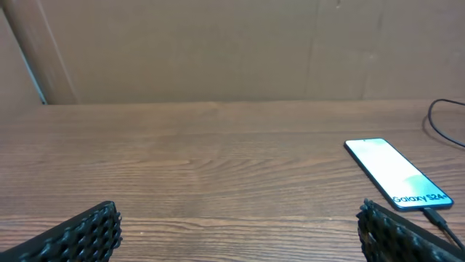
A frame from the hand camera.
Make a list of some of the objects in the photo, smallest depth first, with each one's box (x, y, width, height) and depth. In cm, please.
- black charging cable: [422, 207, 43, 45], 28.7 cm
- smartphone: [344, 138, 109, 73], 32.4 cm

